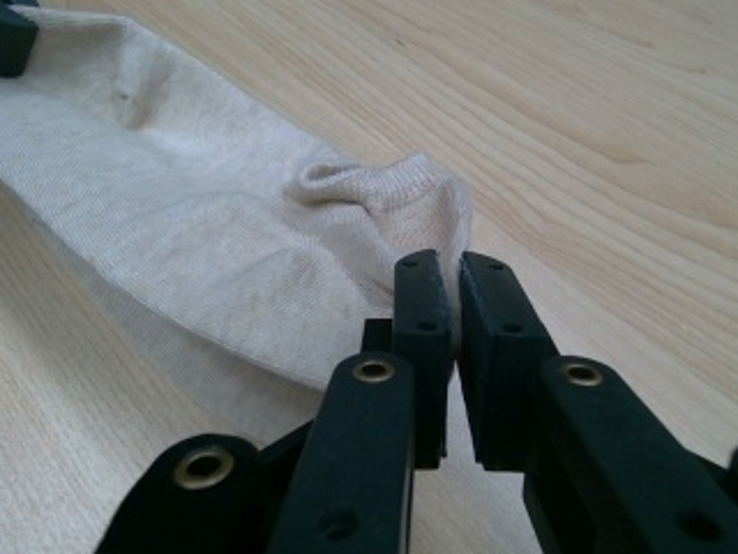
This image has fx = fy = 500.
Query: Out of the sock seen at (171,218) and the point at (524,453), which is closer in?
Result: point at (524,453)
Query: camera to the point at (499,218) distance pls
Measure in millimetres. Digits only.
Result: 191
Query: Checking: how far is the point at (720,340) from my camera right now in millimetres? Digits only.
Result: 160
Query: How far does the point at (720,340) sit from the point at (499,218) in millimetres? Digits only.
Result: 87
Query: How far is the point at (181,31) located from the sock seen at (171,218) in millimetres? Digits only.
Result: 170
